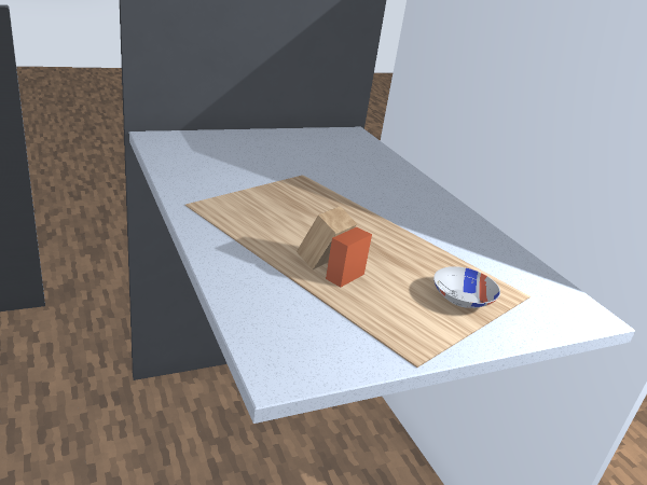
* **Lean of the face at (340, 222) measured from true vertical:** 67 deg
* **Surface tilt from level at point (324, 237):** 90 deg
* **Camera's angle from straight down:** 62 deg
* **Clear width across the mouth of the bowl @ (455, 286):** 105 mm
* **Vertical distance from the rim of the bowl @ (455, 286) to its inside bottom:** 28 mm
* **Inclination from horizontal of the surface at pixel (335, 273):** 90 deg
